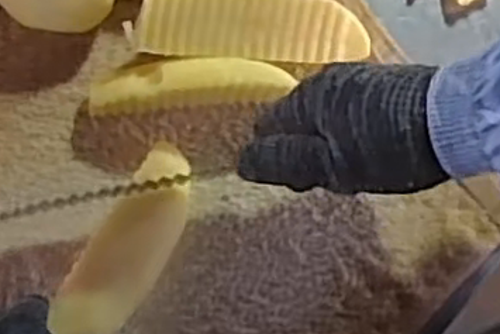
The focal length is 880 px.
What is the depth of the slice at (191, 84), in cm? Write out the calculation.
Opposite edges: (87, 97), (296, 80)
Physical size ≈ 12.7 cm
Size in pixels = sqrt((296 - 87)^2 + (97 - 80)^2) = 210 px
Depth = focal length * physical size / size in pixels = 880 * 12.7 / 210 = 53.2 cm
